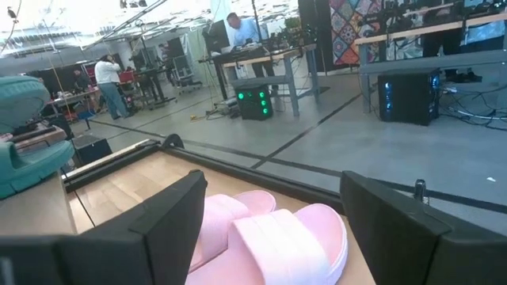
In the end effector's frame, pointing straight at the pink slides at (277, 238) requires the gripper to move down.
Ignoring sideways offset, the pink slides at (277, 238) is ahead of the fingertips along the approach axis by 4.3 in.
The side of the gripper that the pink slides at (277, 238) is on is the right.
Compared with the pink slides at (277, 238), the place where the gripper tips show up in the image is higher.
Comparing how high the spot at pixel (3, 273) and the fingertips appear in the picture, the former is lower.
